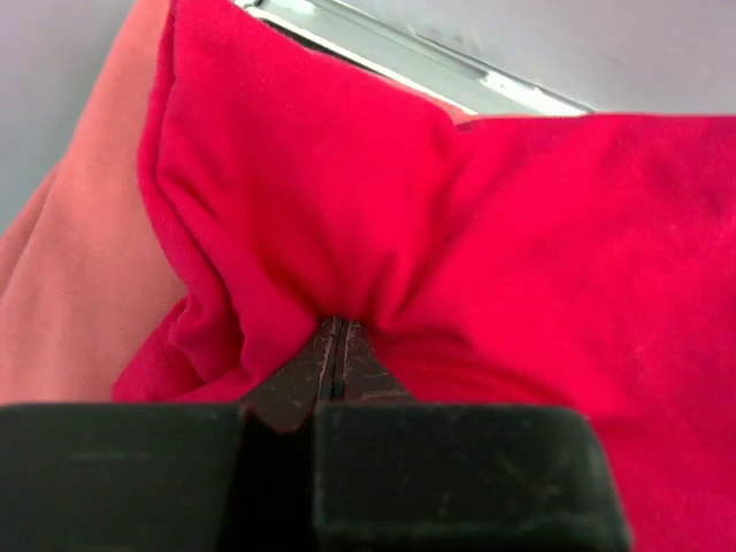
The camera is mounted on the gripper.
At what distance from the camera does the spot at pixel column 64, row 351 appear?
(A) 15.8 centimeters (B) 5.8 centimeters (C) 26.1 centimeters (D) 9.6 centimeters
(A) 15.8 centimeters
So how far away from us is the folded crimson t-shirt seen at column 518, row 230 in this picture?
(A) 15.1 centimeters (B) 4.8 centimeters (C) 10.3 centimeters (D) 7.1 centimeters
(A) 15.1 centimeters
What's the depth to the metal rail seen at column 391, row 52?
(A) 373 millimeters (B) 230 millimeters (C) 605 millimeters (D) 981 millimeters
(B) 230 millimeters
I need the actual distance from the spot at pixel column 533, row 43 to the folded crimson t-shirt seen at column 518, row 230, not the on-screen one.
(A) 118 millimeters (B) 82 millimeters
(A) 118 millimeters
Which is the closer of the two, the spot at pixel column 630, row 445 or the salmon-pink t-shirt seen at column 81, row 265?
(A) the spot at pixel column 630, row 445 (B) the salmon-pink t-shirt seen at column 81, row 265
(A) the spot at pixel column 630, row 445
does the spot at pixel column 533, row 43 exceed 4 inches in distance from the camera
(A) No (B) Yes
(B) Yes
